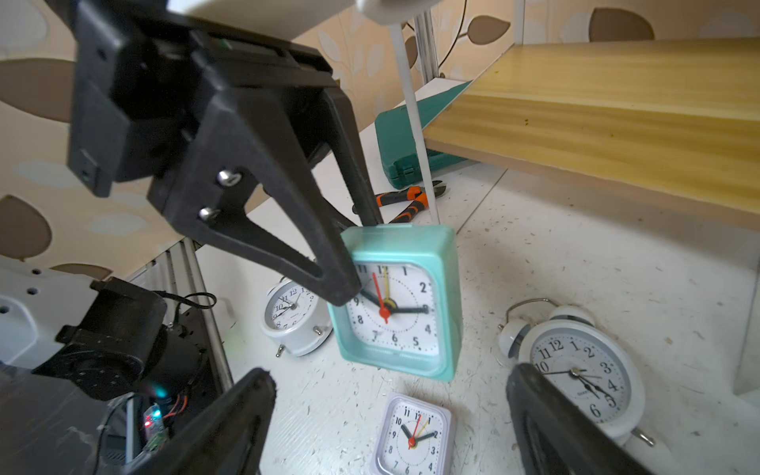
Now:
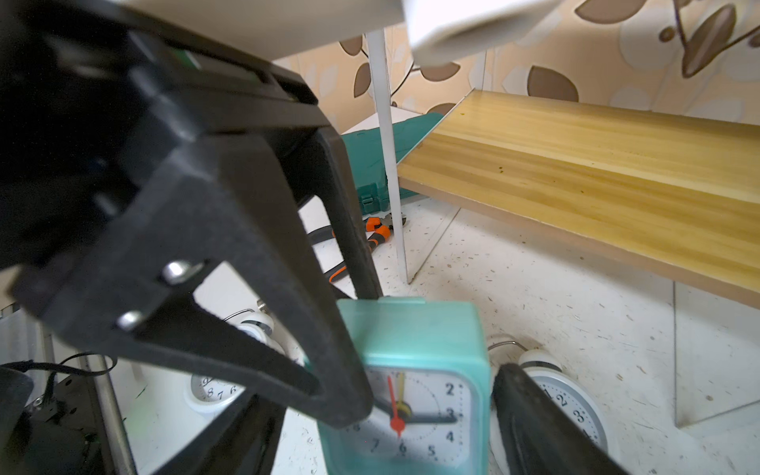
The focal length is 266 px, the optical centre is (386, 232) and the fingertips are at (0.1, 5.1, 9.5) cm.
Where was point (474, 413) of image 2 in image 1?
[434, 302]
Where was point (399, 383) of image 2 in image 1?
[385, 283]
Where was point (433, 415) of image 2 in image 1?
[411, 308]
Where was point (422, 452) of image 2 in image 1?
[409, 342]
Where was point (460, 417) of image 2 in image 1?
[432, 311]
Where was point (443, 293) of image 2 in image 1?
[478, 254]
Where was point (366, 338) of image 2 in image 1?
[359, 245]
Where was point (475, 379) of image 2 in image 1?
[431, 269]
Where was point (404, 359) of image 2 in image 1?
[381, 255]
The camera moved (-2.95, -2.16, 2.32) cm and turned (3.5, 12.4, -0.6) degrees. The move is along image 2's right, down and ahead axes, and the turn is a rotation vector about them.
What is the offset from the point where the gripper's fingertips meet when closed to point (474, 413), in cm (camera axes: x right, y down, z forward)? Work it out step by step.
Match in image 1: (434, 302)
Lens distortion: small
Without the rotation = (434, 302) rotated by (-3.5, -12.4, 0.6) degrees = (375, 319)
Parallax in x = 375 - 474 = -99 px
Pixels from centre = 375 - 386 = -11 px
Depth = (focal length · move right - pixels from centre · move ahead) / parallax = (266 · (-2.95) - (-11) · 2.32) / (-99) = (-784.7 - (-25.52)) / (-99) = -759.18 / (-99) = 7.7 cm
Right of the camera ≈ 2.5 cm
Down from the camera ≈ 4.9 cm
From the fingertips = (right, down, depth) - fingertips = (2.5, 4.9, 7.7) - (0.1, 5.1, 9.5) = (2.4, -0.2, -1.8) cm
If I closed now, would that point be between the fingertips? maybe
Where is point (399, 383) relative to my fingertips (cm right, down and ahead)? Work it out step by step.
Match in image 1: (385, 283)
Lens distortion: small
Without the rotation = (385, 283) rotated by (-3.5, -12.4, 0.6) degrees = (325, 301)
Parallax in y = 301 - 383 = -82 px
Pixels from centre = 301 - 232 = 69 px
Depth = (focal length · move down - pixels from centre · move ahead) / parallax = (266 · (-2.16) - 69 · 2.32) / (-82) = (-574.56 - 160.08) / (-82) = -734.64 / (-82) = 9.0 cm
Right of the camera ≈ 0.5 cm
Down from the camera ≈ 4.7 cm
From the fingertips = (right, down, depth) - fingertips = (0.5, 4.7, 9.0) - (0.1, 5.1, 9.5) = (0.4, -0.4, -0.5) cm
If I closed now, would that point be between the fingertips? yes
